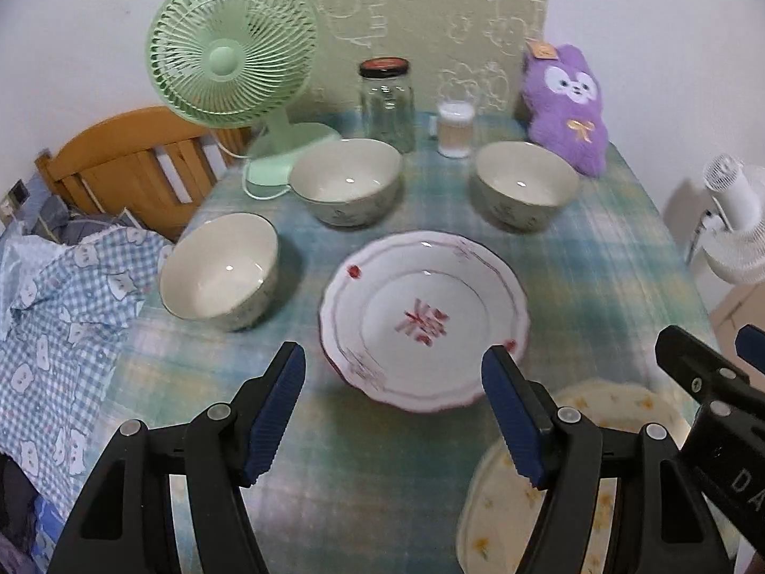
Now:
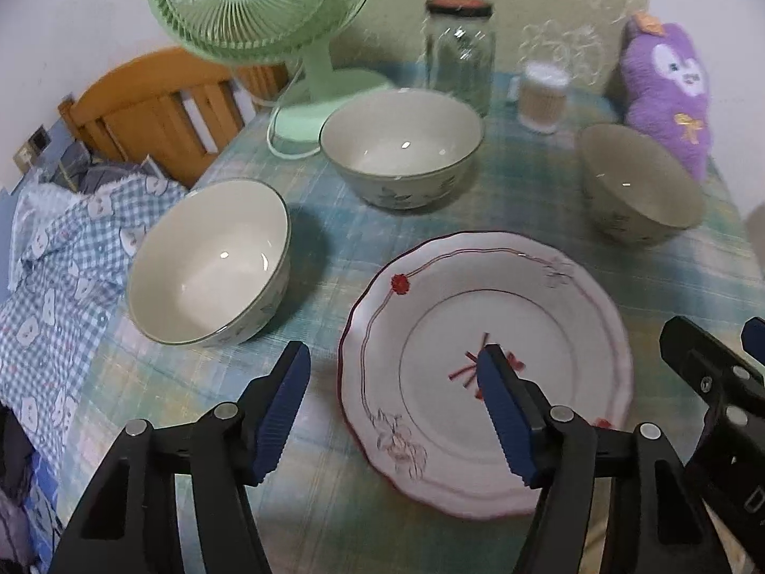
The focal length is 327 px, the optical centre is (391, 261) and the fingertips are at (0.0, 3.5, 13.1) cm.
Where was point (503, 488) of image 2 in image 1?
[442, 389]
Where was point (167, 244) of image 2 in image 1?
[185, 261]
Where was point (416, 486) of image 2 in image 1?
[381, 394]
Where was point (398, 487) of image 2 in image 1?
[367, 394]
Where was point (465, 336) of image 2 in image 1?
[405, 302]
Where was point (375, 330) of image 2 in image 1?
[341, 303]
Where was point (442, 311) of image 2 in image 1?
[387, 288]
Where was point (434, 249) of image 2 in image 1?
[375, 247]
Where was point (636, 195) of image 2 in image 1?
[528, 190]
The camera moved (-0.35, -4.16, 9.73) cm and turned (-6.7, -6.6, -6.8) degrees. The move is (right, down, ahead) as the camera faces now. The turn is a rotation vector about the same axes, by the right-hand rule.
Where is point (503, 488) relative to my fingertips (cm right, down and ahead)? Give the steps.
Same point in image 1: (442, 389)
Lens distortion: too large to triangulate
Depth: about 13.1 cm
Right of the camera: about 5.8 cm
Down from the camera: about 11.6 cm
From the fingertips = (right, down, depth) - fingertips = (5.8, 11.6, 13.1) - (0.0, 3.5, 13.1) = (5.8, 8.1, 0.0) cm
Between the fingers? no
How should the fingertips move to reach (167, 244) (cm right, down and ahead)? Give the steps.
Same point in image 1: (185, 261)
Lens distortion: noticeable, but triangulation still works here
Without the rotation = (185, 261) rotated by (6.7, 6.6, 6.8) degrees = (236, 203)
Parallax in x = 236 - 167 = 69 px
Pixels from centre = 236 - 391 = -155 px
Depth = (focal length * move right - pixels from centre * move ahead) / parallax = (327 * (-0.35) - (-155) * 9.73) / 69 = (-114.45 - (-1508.15)) / 69 = 1393.7 / 69 = 20.2 cm
Right of the camera: about -16.7 cm
Down from the camera: about -1.2 cm
From the fingertips = (right, down, depth) - fingertips = (-16.7, -1.2, 20.2) - (0.0, 3.5, 13.1) = (-16.7, -4.7, 7.1) cm
Between the fingers? no
